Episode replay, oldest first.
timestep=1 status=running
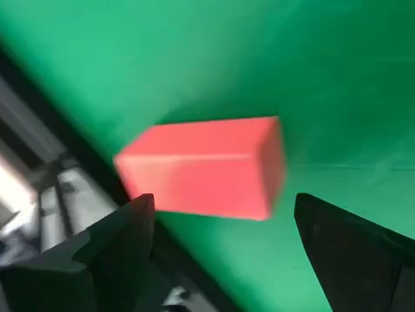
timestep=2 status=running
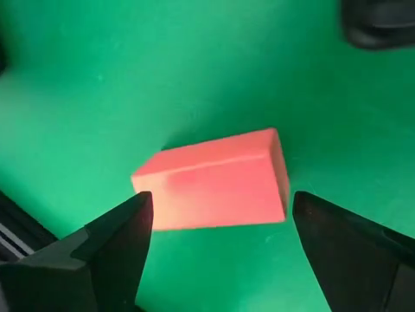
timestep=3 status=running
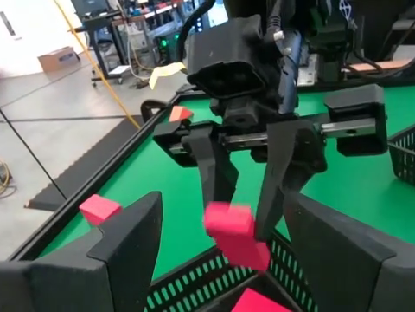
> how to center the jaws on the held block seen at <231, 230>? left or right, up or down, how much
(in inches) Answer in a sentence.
Shift 0.5 inches to the right and 1.9 inches down.
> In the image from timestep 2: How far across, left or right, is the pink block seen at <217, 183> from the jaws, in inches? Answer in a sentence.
I'd say 0.1 inches to the left.
